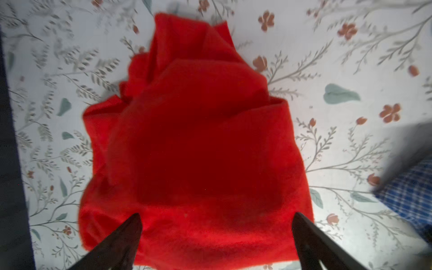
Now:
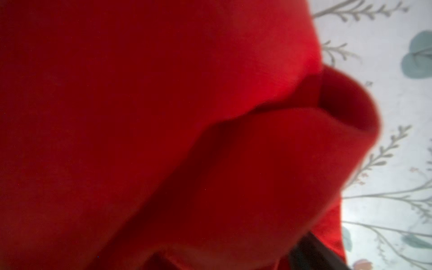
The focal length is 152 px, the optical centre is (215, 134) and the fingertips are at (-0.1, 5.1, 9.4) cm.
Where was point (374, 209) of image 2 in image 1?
[330, 176]
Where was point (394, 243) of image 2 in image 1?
[347, 199]
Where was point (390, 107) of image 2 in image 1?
[324, 118]
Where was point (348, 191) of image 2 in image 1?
[312, 165]
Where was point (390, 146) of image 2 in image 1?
[329, 138]
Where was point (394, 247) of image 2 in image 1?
[348, 202]
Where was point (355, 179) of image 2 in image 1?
[315, 158]
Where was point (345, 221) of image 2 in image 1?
[314, 186]
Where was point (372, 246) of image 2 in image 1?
[334, 203]
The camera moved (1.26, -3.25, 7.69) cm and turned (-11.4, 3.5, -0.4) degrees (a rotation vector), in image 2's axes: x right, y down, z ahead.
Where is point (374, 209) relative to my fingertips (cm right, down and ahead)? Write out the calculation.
In image 1: (330, 176)
Lens distortion: small
Without the rotation = (330, 176) rotated by (11.4, -3.5, 0.4) degrees = (312, 144)
Shift in y = 144 - 209 = -65 px
Pixels from centre = 144 - 134 = 10 px
Depth = (focal length · move down - pixels from centre · move ahead) / shift = (152 · (-3.25) - 10 · 7.69) / (-65) = (-494 - 76.9) / (-65) = -570.9 / (-65) = 8.8 cm
Right of the camera ≈ 9.2 cm
Down from the camera ≈ 4.1 cm
From the fingertips = (right, down, depth) - fingertips = (9.2, 4.1, 8.8) - (-0.1, 5.1, 9.4) = (9.3, -1.0, -0.6) cm
If I closed now, would that point be between the fingertips? no
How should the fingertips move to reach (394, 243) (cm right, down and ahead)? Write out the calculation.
In image 1: (347, 199)
Lens distortion: small
Without the rotation = (347, 199) rotated by (11.4, -3.5, 0.4) degrees = (324, 164)
Shift in y = 164 - 243 = -79 px
Pixels from centre = 164 - 134 = 30 px
Depth = (focal length · move down - pixels from centre · move ahead) / shift = (152 · (-3.25) - 30 · 7.69) / (-79) = (-494 - 230.7) / (-79) = -724.7 / (-79) = 9.2 cm
Right of the camera ≈ 10.9 cm
Down from the camera ≈ 6.2 cm
From the fingertips = (right, down, depth) - fingertips = (10.9, 6.2, 9.2) - (-0.1, 5.1, 9.4) = (11.0, 1.1, -0.2) cm
If I closed now, would that point be between the fingertips? no
